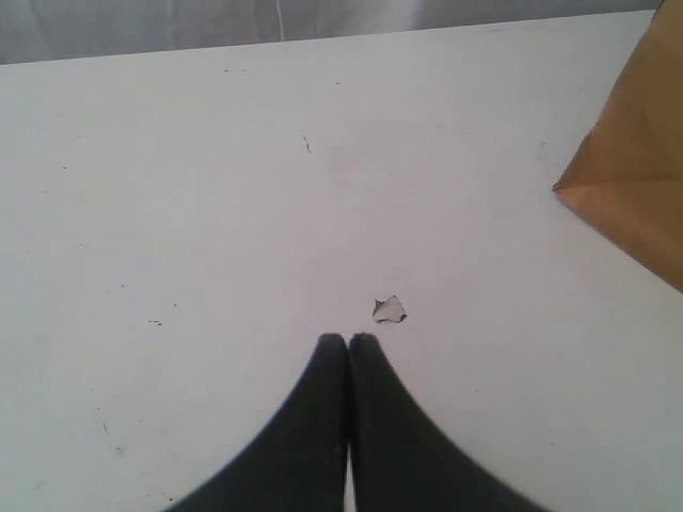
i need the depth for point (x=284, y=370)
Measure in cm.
About 29 cm.

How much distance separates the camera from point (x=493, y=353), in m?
About 0.29 m.

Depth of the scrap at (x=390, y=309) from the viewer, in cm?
About 32 cm.

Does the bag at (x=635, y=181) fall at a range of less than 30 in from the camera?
Yes.

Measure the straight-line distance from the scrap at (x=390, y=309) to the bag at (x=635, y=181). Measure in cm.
About 18 cm.

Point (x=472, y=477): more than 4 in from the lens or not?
No.

